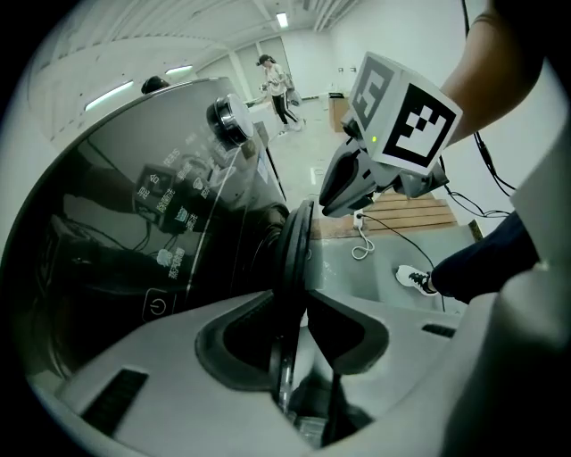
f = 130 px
Tell me if the spot at column 406, row 188 is nearer to the camera than 24 centimeters. Yes or no?
yes
Compare the depth of the spot at column 186, row 286 and the spot at column 347, row 236. Which is farther?
spot at column 347, row 236
Can you tell how far the spot at column 320, row 156 is from the camera in cm? Digits only.
178.9
am i right that the spot at column 285, row 147 is further from camera than the spot at column 220, row 110
Yes or no?
yes
What's the camera depth reading for the spot at column 254, row 137 in cm? Digits only.
20.6
Give an estimate of the distance between the spot at column 220, row 110 and the spot at column 254, row 137. Answer in cm. Digits only.
10.4
Judging from the image, how far is the spot at column 347, row 236 from the spot at column 285, row 147 in cm? Digits only.
196.8
